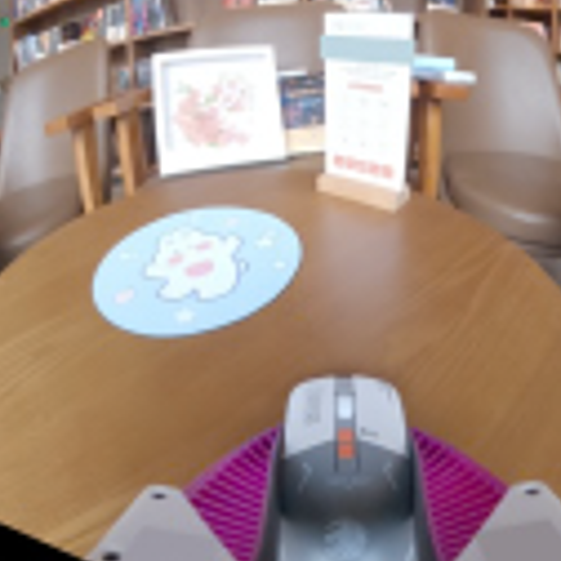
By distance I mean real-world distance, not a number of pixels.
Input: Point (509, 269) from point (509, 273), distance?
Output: Looks like 0.8 cm.
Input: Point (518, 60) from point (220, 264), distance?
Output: Looks like 107.7 cm.
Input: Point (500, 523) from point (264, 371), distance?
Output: Looks like 18.5 cm.
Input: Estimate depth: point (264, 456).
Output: That's 13.2 cm.
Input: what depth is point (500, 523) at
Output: The depth is 7.3 cm.
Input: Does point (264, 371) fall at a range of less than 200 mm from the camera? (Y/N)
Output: N
